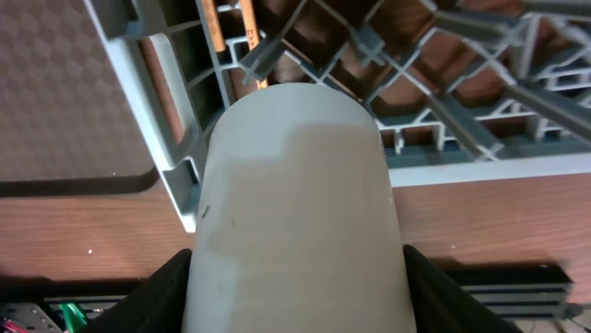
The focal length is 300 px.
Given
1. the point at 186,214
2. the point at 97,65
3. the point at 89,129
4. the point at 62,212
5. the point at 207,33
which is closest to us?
the point at 186,214

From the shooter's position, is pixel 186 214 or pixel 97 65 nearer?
pixel 186 214

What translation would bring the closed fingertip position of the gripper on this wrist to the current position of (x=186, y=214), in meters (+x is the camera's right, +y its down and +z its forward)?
(-0.061, -0.006, 0.079)

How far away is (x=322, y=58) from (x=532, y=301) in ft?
1.04

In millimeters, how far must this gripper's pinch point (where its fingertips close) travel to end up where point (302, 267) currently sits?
27

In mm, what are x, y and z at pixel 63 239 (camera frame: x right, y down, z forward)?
(-271, 88, 351)

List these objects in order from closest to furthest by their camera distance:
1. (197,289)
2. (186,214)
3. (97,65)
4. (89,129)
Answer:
(197,289), (186,214), (97,65), (89,129)

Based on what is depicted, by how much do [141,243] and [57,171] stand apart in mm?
113

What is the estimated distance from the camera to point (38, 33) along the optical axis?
226mm

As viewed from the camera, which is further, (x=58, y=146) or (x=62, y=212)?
(x=62, y=212)

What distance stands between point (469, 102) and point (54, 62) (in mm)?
323

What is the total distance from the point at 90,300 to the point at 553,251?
0.53 m

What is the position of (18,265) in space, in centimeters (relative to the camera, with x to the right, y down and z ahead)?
(-35.5, 13.1, 38.6)

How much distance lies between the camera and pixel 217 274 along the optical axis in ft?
0.24

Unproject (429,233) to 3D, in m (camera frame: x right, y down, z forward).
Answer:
(0.134, 0.067, 0.291)

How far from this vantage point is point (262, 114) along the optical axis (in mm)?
94

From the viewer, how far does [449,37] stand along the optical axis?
0.653ft

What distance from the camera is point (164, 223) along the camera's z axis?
1.053 ft

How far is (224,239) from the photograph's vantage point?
0.255ft

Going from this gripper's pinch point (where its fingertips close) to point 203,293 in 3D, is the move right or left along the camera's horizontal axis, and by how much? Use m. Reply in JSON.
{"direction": "left", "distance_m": 0.022}

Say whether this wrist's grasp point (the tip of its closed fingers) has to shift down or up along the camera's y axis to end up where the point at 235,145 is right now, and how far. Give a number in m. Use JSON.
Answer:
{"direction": "up", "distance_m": 0.041}

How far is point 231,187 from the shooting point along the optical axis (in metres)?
0.09

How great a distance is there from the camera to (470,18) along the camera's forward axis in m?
0.14

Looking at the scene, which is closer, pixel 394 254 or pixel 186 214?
pixel 394 254

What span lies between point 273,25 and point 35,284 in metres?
0.47

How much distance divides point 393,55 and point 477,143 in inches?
3.66

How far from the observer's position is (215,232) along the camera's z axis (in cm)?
8.0
